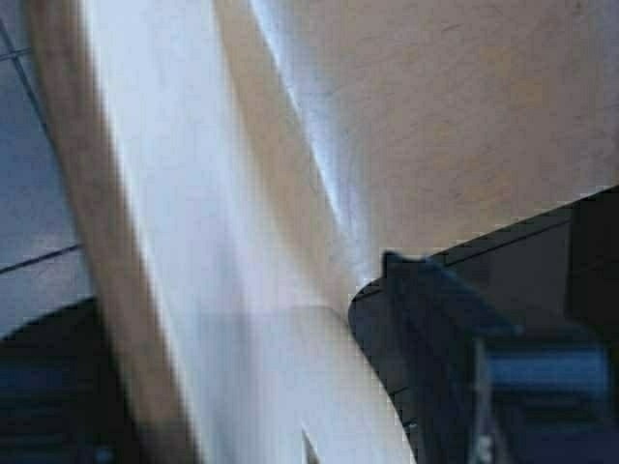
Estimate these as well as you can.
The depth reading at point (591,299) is 1.28m.
